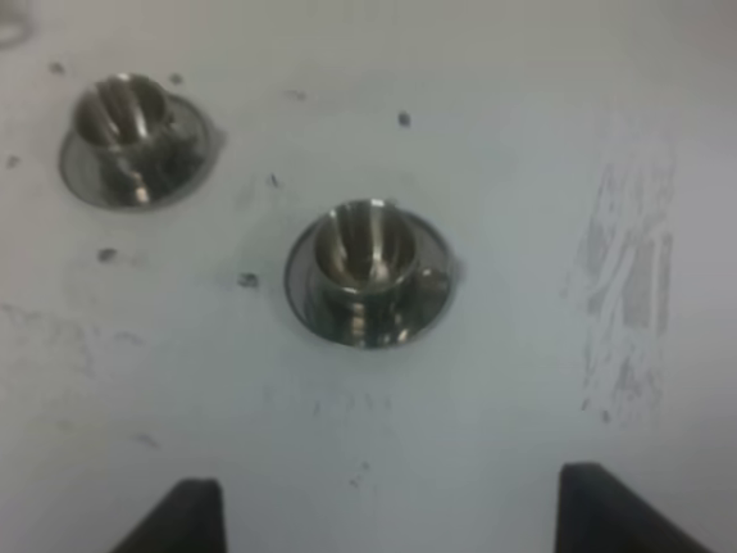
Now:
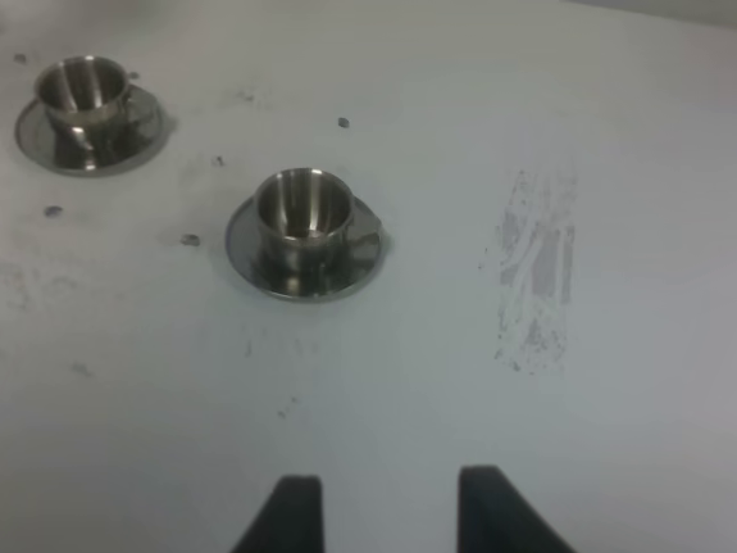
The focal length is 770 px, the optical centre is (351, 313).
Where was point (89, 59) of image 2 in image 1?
[124, 79]
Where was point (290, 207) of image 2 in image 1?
[349, 240]
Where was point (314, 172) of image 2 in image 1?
[374, 204]
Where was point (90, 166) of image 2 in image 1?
[140, 196]
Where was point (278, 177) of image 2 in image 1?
[333, 215]
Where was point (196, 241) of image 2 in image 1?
[255, 282]
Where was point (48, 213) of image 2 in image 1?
[101, 258]
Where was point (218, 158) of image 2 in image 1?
[272, 176]
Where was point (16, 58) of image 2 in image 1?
[51, 68]
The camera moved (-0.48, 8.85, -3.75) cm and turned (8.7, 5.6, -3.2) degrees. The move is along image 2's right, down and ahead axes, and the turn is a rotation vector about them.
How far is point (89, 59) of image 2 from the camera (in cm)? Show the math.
Same point in image 1: (124, 79)
Lens distortion: small
Corrected for the turn = (124, 79) rotated by (-8.7, -5.6, 3.2) degrees = (60, 182)
Parallax in y = 182 − 59 = 123 px
Pixels from centre = 182 − 313 = -131 px
Depth = (focal length × move down − pixels from centre × move ahead) / parallax = (770 × 8.85 − (-131) × (-3.75)) / 123 = (6814.5 − 491.25) / 123 = 6323.25 / 123 = 51.4 cm
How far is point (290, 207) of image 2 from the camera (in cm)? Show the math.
Same point in image 1: (349, 240)
Lens distortion: small
Corrected for the turn = (349, 240) rotated by (-8.7, -5.6, 3.2) degrees = (274, 355)
Parallax in y = 355 − 207 = 148 px
Pixels from centre = 355 − 313 = 42 px
Depth = (focal length × move down − pixels from centre × move ahead) / parallax = (770 × 8.85 − 42 × (-3.75)) / 148 = (6814.5 − (-157.5)) / 148 = 6972 / 148 = 47.1 cm
